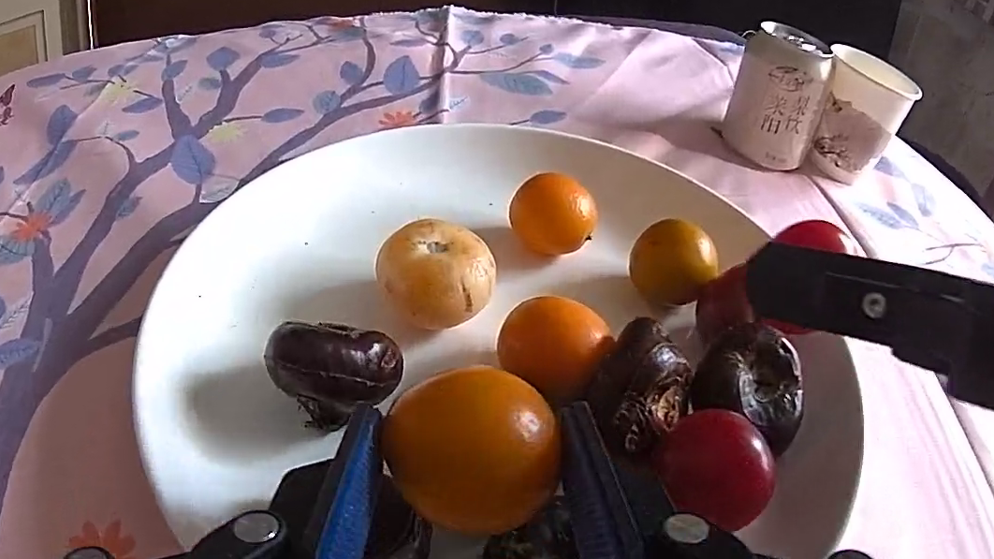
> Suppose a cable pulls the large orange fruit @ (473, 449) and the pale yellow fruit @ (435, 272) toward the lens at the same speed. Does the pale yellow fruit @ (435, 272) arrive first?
No
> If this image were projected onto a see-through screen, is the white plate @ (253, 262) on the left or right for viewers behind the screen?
Right
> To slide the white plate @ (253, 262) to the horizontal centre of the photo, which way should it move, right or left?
Right
